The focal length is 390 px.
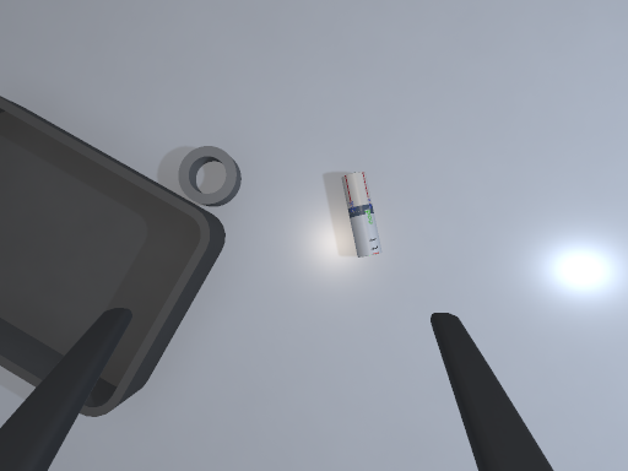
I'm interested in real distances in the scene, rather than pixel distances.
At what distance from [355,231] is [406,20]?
197 mm

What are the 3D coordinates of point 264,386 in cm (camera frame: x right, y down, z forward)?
(-4.3, 13.2, 34.3)

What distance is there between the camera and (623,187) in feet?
1.118

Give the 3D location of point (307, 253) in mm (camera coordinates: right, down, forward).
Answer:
(-6, 16, 347)

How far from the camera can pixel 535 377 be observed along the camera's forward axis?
33.6 cm

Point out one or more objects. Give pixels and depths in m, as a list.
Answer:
- battery (361,214): 0.326 m
- tray (91,255): 0.349 m

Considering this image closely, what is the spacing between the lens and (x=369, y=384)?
340 millimetres

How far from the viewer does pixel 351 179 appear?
1.075 ft

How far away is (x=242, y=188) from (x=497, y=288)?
0.785 feet

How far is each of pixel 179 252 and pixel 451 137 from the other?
26.0cm

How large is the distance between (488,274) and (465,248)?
0.030 m

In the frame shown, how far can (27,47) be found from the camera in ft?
1.191

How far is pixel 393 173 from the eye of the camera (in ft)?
1.140

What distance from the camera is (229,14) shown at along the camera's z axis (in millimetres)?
358

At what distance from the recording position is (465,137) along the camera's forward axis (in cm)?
34.7
